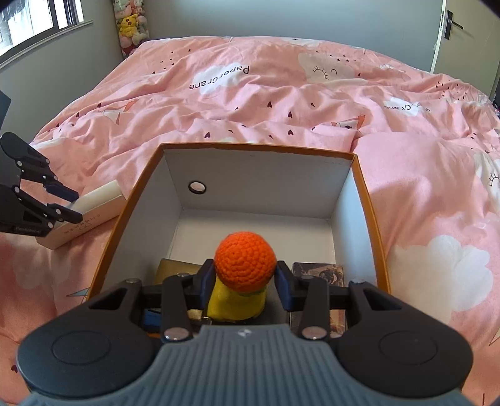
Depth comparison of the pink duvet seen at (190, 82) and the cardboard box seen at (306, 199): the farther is the pink duvet.
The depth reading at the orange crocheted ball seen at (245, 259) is 0.126 m.
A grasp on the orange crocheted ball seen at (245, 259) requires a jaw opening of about 0.035 m.
